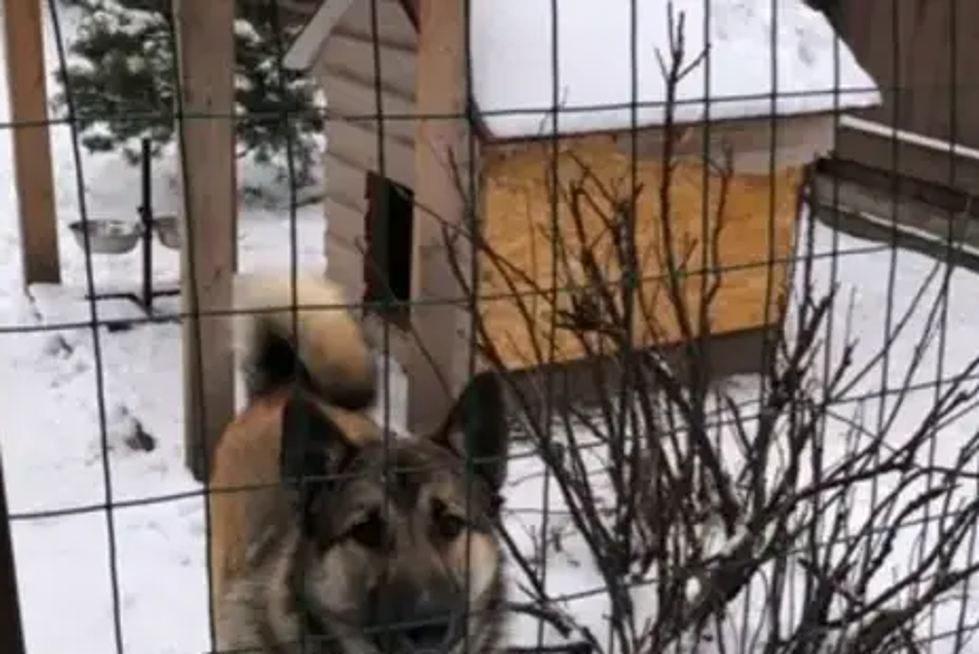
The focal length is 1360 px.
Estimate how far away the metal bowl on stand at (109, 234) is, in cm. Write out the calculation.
Opposite edges: (69, 229), (142, 230)
Actual span ≈ 29.6 cm
Span in the image = √((142 - 69)² + (230 - 229)²) = 73 px
Depth = focal length × actual span / span in the image = 1360 × 29.6 / 73 = 551.5 cm
